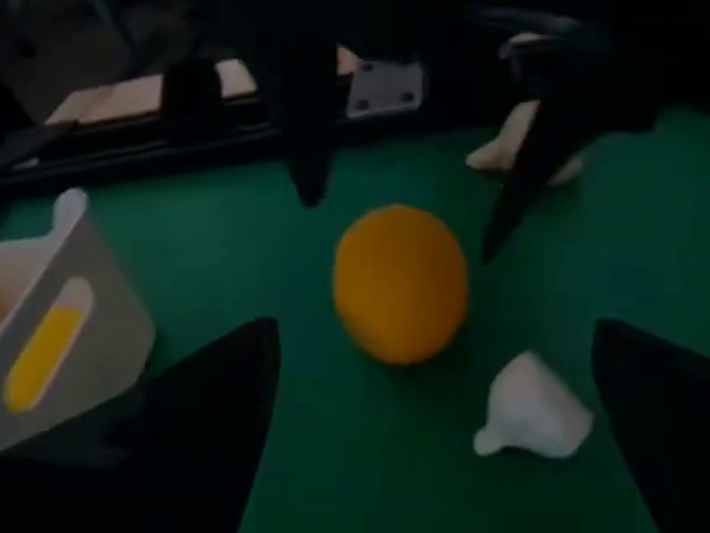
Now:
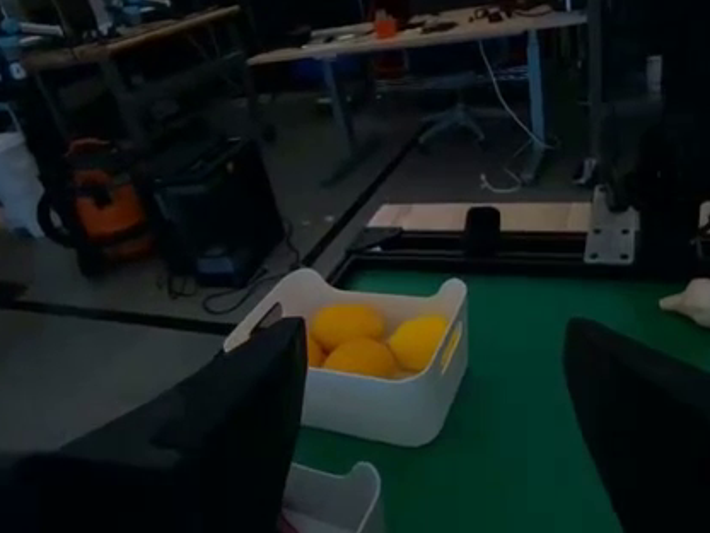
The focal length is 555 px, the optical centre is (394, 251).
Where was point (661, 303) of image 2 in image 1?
[469, 160]
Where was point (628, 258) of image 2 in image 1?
[415, 99]
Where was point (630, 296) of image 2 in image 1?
[427, 157]
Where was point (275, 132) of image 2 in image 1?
[33, 45]
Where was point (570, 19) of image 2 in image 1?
out of view
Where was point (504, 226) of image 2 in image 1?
[228, 88]
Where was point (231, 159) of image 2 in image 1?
out of view
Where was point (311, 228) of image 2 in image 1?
hidden
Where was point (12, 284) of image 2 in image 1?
out of view
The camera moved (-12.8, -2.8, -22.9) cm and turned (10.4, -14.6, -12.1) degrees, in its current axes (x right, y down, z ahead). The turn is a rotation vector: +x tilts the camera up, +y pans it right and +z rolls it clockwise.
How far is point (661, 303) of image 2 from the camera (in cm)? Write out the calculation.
Same point in image 1: (469, 160)
Lens distortion: small
Without the rotation = (469, 160) rotated by (-10.4, 14.6, 12.1) degrees = (627, 293)
Shift in x = 627 - 661 = -34 px
Pixels from centre = 627 - 394 = 233 px
Depth = (focal length * move right - pixels from centre * move ahead) / shift = (555 * (-12.8) - 233 * (-22.9)) / (-34) = (-7104 - (-5335.7)) / (-34) = -1768.3 / (-34) = 52.0 cm
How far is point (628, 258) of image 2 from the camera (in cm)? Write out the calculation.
Same point in image 1: (415, 99)
Lens distortion: small
Without the rotation = (415, 99) rotated by (-10.4, 14.6, 12.1) degrees = (579, 221)
Shift in x = 579 - 628 = -49 px
Pixels from centre = 579 - 394 = 185 px
Depth = (focal length * move right - pixels from centre * move ahead) / shift = (555 * (-12.8) - 185 * (-22.9)) / (-49) = (-7104 - (-4236.5)) / (-49) = -2867.5 / (-49) = 58.5 cm
